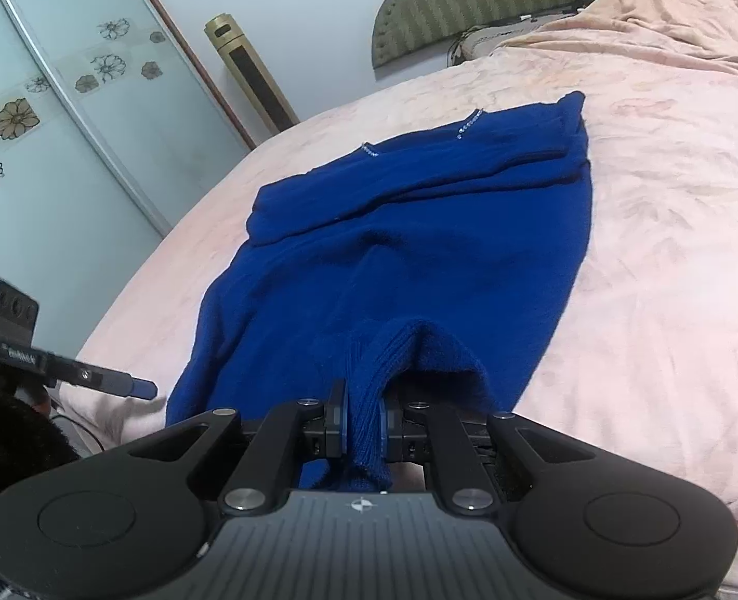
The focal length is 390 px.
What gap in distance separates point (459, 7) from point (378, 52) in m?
0.422

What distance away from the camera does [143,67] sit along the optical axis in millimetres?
1238

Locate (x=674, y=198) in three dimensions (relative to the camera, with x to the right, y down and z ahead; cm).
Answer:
(22.6, -7.3, 21.1)

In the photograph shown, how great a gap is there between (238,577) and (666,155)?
0.377m

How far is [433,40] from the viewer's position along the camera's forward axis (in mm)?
1376

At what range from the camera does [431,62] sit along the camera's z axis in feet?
4.822

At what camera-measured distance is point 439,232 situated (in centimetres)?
29.1

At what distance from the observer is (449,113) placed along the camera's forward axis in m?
0.546

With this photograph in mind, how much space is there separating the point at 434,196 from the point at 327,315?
0.543ft

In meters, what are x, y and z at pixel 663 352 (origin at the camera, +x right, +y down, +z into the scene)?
(0.152, 0.028, 0.156)

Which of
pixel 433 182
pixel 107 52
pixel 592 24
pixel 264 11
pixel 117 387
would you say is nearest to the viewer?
pixel 117 387

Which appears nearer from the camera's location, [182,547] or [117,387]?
[182,547]

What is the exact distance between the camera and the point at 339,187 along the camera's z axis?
482 millimetres

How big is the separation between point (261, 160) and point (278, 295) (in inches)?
26.96

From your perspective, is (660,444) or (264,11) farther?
(264,11)

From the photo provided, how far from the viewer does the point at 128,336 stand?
0.518 meters

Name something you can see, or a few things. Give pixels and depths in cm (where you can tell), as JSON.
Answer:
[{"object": "sweater", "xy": [407, 238], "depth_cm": 30.3}, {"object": "pink bedspread", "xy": [677, 259], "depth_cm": 18.4}, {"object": "flowered sliding door", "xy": [27, 129]}]

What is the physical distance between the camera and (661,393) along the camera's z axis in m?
0.143
